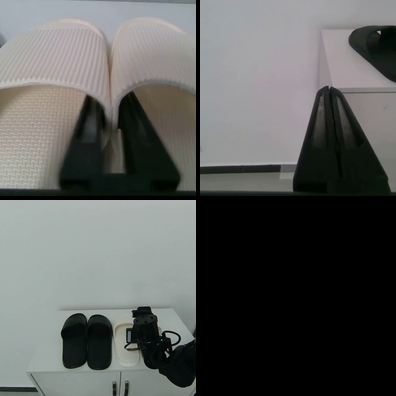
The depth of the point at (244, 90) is 68 cm.
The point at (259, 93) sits 68 cm from the camera.
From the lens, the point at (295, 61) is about 60 cm away.
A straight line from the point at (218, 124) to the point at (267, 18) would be 50 cm long.
